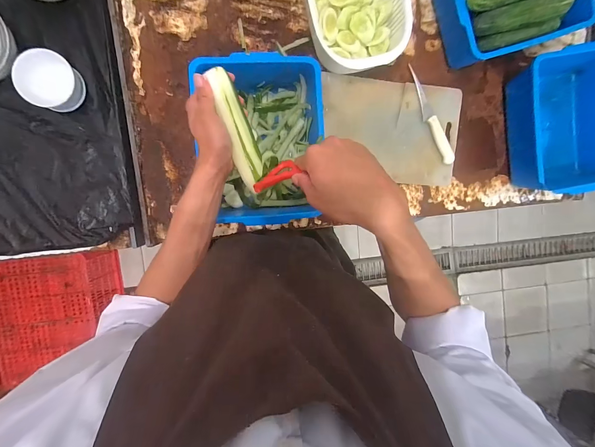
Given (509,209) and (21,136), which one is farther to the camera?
(509,209)

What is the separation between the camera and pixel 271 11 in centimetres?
56.3

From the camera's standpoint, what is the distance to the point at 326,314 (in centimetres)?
27.6

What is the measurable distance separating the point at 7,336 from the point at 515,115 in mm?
2059

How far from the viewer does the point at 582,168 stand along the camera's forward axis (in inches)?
26.06

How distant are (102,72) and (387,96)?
608 millimetres

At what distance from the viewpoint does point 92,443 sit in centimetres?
15.2

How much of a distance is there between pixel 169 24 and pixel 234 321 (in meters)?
0.62

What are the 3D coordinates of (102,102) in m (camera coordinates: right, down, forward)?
(-0.398, -0.247, 0.534)

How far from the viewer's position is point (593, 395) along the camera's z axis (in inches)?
63.91

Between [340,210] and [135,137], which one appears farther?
[135,137]

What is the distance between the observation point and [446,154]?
0.61 metres

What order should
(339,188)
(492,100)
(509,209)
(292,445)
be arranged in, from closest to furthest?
(292,445) < (339,188) < (492,100) < (509,209)

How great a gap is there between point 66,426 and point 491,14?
80.7 cm

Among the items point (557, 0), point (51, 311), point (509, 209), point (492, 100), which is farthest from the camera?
point (509, 209)

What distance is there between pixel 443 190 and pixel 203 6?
2.212ft

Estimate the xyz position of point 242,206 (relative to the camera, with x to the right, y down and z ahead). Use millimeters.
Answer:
(-124, -39, 584)

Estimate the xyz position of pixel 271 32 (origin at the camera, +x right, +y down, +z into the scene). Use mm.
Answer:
(-56, -413, 566)

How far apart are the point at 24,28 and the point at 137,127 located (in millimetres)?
281

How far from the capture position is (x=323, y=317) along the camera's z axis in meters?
0.27

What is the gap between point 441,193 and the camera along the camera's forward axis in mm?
647

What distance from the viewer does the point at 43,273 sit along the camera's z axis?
3.751 feet

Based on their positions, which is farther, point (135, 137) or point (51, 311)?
point (51, 311)
